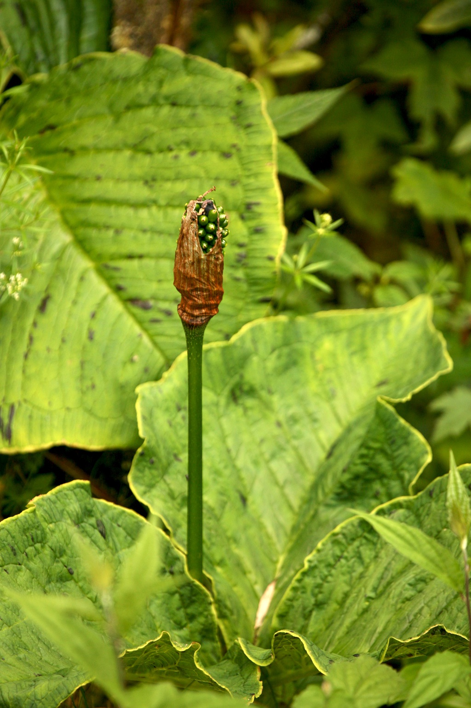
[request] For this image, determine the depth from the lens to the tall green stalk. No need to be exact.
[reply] 0.60 m
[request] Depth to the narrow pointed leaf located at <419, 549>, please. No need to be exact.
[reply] 0.53 m
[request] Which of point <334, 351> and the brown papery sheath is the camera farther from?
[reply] Point <334, 351>
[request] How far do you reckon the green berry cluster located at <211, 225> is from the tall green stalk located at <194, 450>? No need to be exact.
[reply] 0.14 m
